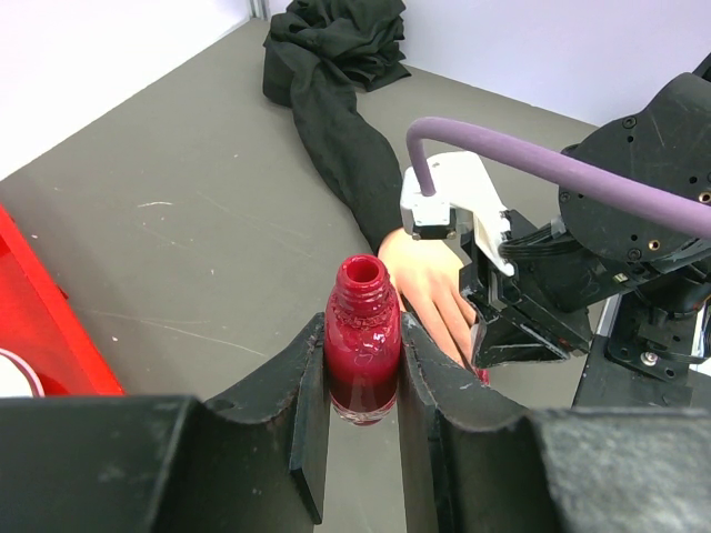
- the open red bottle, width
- 2 centimetres.
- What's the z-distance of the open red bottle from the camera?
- 10 centimetres.
